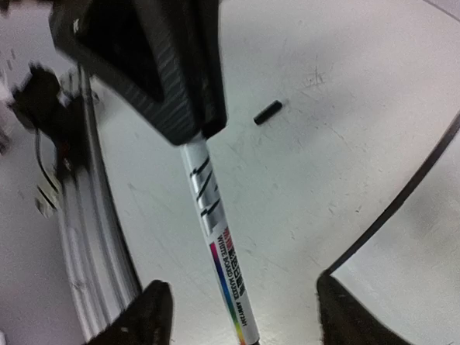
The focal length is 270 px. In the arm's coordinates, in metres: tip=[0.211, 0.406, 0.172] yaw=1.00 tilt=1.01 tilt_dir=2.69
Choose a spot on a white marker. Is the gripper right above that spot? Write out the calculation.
White marker: at (222, 252)
Spot straight below the gripper: (250, 293)
Error right in the picture ≈ -0.009 m
Error up in the picture ≈ 0.016 m
Picture right, in the arm's axes = (cos(yaw), sin(yaw)) = (cos(1.00), sin(1.00)) = (0.540, 0.841)
Picture up, in the arm's axes = (-sin(yaw), cos(yaw)) = (-0.841, 0.540)
Move = error right × picture right + error up × picture up = -0.009 × (0.540, 0.841) + 0.016 × (-0.841, 0.540) = (-0.018, 0.001) m
New position = tip + move = (0.211, 0.406) + (-0.018, 0.001) = (0.193, 0.407) m
Distance to move = √((-0.018)² + 0.001²) = 0.018 m
Lined up (within 0.02 m)? 0.018 < 0.02, so yes
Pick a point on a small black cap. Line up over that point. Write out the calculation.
Small black cap: at (266, 112)
Spot straight below the gripper: (250, 293)
Error right in the picture ≈ -0.002 m
Error up in the picture ≈ 0.229 m
Picture right, in the arm's axes = (cos(yaw), sin(yaw)) = (cos(1.00), sin(1.00)) = (0.540, 0.841)
Picture up, in the arm's axes = (-sin(yaw), cos(yaw)) = (-0.841, 0.540)
Move = error right × picture right + error up × picture up = -0.002 × (0.540, 0.841) + 0.229 × (-0.841, 0.540) = (-0.194, 0.122) m
New position = tip + move = (0.211, 0.406) + (-0.194, 0.122) = (0.017, 0.528) m
Distance to move = √((-0.194)² + 0.122²) = 0.229 m
Lined up to begin with (within 0.02 m)? 0.229 ≥ 0.02, so no
